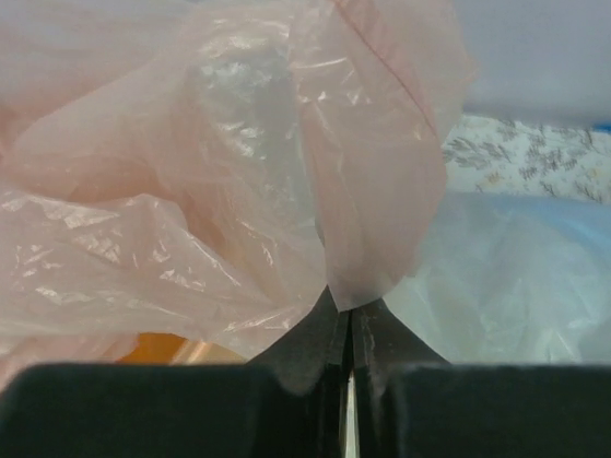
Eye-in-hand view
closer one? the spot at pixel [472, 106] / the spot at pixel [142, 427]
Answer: Should be the spot at pixel [142, 427].
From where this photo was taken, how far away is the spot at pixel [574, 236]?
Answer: 27.8 cm from the camera.
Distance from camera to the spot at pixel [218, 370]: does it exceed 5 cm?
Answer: Nope.
